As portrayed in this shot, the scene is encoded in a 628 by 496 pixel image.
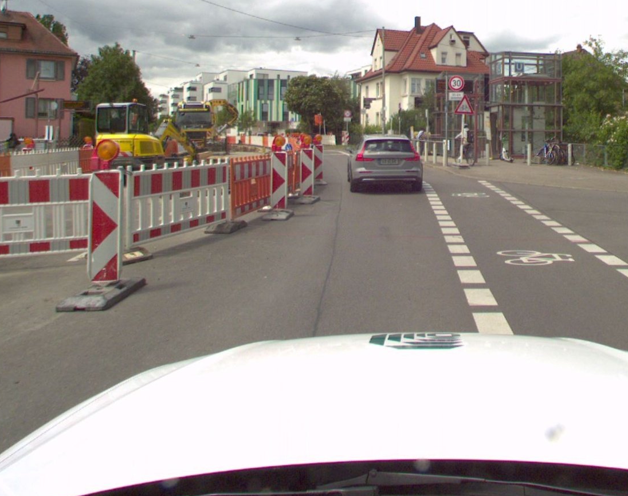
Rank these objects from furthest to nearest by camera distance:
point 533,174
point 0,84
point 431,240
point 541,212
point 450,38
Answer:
point 450,38
point 0,84
point 533,174
point 541,212
point 431,240

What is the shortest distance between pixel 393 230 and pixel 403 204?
3289 millimetres

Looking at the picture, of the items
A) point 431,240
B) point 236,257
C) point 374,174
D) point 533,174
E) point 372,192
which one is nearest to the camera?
point 236,257

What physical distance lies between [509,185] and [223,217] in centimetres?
914

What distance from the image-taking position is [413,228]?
29.0 ft

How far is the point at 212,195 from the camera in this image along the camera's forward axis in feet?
46.7

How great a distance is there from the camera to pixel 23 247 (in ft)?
23.3

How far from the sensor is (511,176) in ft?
56.6

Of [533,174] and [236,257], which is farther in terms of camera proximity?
[533,174]

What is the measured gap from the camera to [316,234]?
8.38 meters

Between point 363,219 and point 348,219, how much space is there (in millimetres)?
276

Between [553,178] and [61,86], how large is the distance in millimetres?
39438

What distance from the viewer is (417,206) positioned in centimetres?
1135

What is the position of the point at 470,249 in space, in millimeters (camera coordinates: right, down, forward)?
(2021, 40, 7019)

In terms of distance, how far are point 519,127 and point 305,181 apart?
1534 centimetres

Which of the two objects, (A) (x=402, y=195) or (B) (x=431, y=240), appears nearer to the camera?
(B) (x=431, y=240)

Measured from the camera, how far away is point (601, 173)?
730 inches

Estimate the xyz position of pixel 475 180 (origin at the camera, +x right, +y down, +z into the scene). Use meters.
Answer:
(5.04, -1.96, 16.66)

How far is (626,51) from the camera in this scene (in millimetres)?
34692

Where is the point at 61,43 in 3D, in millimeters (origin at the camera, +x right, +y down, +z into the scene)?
(-19196, -15686, 44451)

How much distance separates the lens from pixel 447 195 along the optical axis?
1300 centimetres

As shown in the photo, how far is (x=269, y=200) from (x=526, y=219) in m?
4.87

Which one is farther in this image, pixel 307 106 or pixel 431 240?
pixel 307 106
